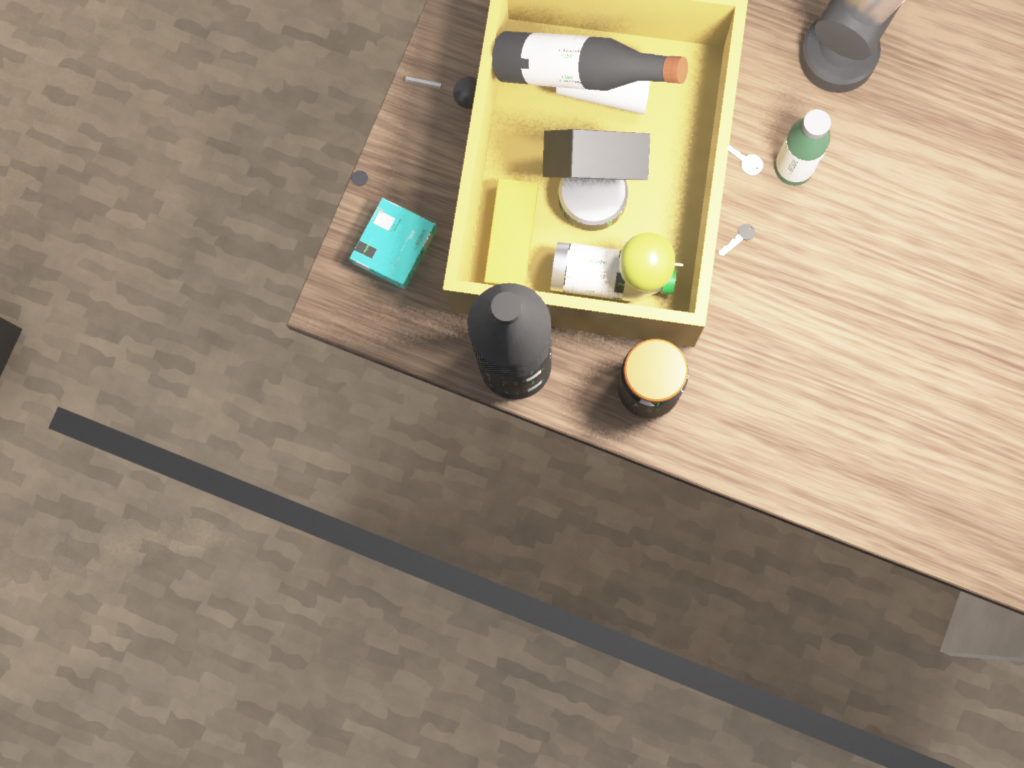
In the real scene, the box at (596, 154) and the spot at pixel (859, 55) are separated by 0.33 m, point to point.
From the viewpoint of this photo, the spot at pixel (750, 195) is 1.69 m away.
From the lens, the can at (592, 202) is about 1.66 m away.
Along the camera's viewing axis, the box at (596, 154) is 1.56 m out.
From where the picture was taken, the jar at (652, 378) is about 1.54 m away.
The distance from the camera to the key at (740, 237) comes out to 1.68 m.
